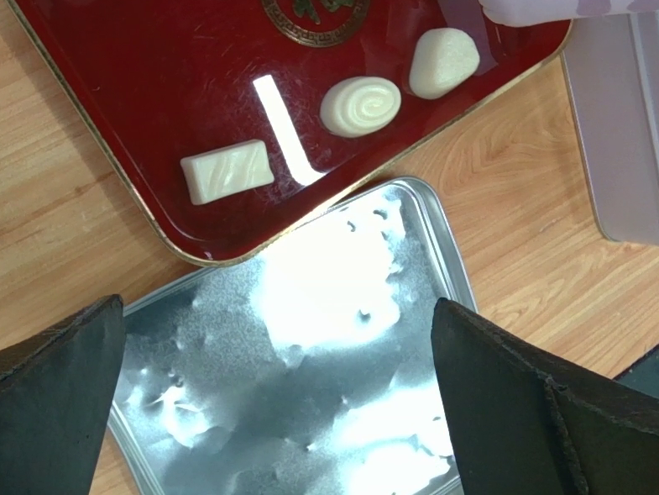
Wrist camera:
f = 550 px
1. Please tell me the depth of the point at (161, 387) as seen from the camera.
Somewhere near 24.2 cm.
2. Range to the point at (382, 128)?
The camera is 26.7 cm from the point at (382, 128).
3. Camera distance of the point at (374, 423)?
I'd estimate 29.1 cm.
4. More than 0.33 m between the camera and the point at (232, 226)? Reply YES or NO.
NO
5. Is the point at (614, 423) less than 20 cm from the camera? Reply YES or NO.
YES
